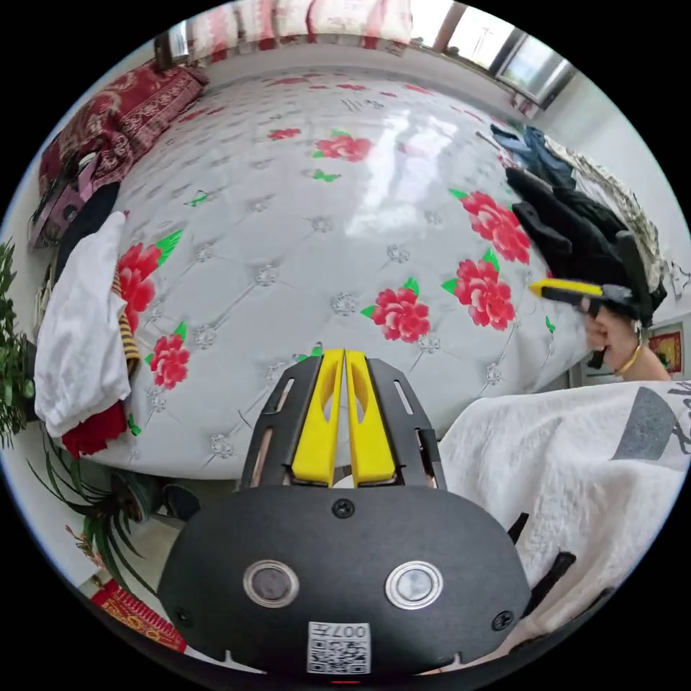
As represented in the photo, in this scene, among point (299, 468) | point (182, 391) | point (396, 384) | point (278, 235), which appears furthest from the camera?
point (278, 235)

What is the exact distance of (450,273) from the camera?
279mm

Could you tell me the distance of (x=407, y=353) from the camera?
9.95 inches

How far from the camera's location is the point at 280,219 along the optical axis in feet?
0.869

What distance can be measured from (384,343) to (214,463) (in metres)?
0.275

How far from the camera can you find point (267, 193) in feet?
0.889

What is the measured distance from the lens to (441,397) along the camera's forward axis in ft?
0.808

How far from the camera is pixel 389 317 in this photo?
259 millimetres

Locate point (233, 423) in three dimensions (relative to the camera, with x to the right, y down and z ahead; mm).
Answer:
(-140, 88, 217)

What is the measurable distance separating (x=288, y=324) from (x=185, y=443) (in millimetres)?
219

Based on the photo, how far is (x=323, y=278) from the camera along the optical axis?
0.258 metres

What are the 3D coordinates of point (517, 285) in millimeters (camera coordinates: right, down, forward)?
(325, -127, 293)

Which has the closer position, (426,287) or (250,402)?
(250,402)

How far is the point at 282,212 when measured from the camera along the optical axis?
0.267 m

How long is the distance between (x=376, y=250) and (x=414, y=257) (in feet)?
0.195

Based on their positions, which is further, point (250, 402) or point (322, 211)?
point (322, 211)

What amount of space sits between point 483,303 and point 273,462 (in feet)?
1.132

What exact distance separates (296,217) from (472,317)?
311mm

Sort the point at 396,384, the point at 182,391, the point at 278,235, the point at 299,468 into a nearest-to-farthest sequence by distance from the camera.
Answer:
the point at 299,468, the point at 396,384, the point at 182,391, the point at 278,235

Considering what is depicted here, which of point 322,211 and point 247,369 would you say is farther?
point 322,211

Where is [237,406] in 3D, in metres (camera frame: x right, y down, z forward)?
(-0.134, 0.066, 0.221)

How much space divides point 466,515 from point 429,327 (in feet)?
0.807

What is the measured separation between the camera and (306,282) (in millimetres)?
254
